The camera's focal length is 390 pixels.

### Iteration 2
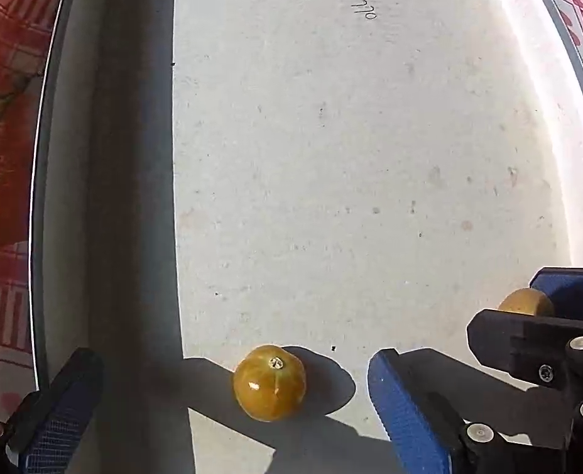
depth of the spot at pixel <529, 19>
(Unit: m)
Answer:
0.149 metres
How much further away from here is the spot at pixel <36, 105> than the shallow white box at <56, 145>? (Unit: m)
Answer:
0.023 metres
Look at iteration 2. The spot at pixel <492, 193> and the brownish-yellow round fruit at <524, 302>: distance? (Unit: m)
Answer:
0.046 metres

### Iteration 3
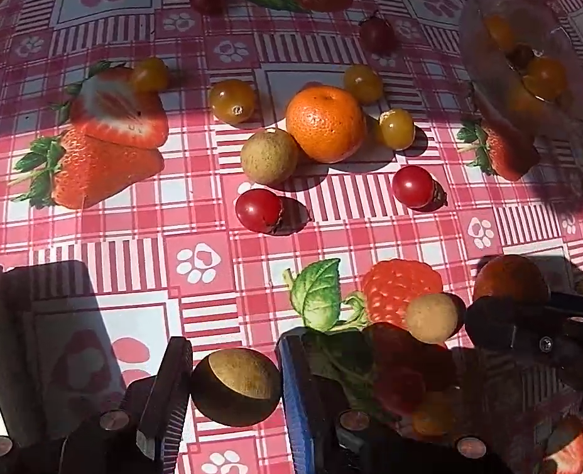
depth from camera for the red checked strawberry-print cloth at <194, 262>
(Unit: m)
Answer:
0.170 metres
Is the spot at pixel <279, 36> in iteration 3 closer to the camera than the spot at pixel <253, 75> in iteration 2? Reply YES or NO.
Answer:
NO
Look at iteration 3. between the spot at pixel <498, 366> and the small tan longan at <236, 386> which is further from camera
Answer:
The spot at pixel <498, 366>
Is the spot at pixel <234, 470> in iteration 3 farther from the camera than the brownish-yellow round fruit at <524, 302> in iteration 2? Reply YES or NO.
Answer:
YES
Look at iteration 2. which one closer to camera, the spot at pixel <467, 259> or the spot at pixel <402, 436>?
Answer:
The spot at pixel <402, 436>
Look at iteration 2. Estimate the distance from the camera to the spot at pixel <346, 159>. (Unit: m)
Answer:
0.142 metres
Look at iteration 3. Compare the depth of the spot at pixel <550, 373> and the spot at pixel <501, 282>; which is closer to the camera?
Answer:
The spot at pixel <501, 282>
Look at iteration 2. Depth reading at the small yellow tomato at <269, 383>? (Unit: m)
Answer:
0.113 metres
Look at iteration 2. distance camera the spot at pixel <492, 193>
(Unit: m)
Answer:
0.143 metres
